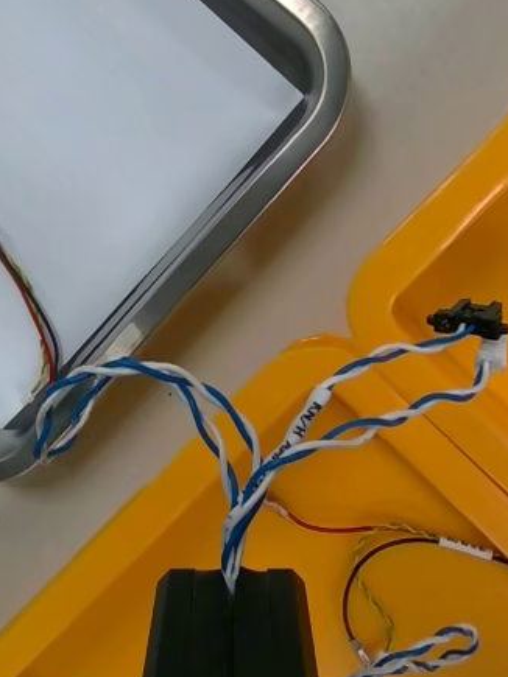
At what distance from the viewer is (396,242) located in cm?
20.1

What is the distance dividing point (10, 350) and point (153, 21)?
168mm

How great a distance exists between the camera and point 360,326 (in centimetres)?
20.8

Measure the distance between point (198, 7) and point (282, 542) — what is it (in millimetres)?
245

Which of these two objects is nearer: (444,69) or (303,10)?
(303,10)

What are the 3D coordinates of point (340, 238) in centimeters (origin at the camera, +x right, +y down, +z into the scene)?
(3.8, -4.4, 26.9)

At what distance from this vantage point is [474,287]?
26.4 cm

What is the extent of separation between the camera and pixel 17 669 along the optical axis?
24.9 centimetres

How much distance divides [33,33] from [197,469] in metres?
0.209

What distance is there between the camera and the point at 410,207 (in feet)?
0.861

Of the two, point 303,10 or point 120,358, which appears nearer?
point 303,10

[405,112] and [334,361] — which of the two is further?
[405,112]

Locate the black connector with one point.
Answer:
(469, 321)

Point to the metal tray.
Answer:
[321,66]

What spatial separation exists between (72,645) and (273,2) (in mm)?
317

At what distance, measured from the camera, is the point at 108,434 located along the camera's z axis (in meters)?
0.301

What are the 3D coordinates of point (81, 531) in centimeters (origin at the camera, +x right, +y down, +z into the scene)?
(-8.6, 9.6, 31.2)

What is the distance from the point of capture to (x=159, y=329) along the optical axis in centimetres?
28.6

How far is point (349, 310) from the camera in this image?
0.679 ft
